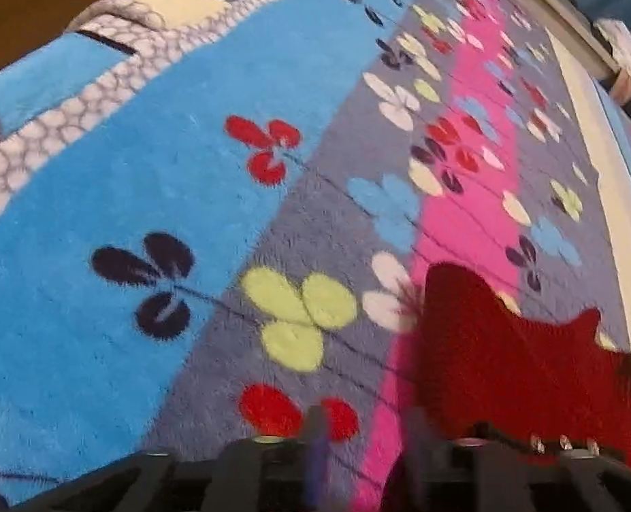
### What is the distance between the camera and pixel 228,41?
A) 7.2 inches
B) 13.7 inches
B)

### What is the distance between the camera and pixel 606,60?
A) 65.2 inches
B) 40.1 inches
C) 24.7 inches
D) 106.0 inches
A)

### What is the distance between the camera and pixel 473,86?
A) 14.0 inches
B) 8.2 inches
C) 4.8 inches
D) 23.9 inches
D)

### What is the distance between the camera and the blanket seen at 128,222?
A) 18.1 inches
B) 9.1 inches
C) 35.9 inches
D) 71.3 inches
B)

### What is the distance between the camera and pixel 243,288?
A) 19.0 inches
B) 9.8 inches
B)

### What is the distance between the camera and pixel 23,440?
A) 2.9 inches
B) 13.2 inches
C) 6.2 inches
C)

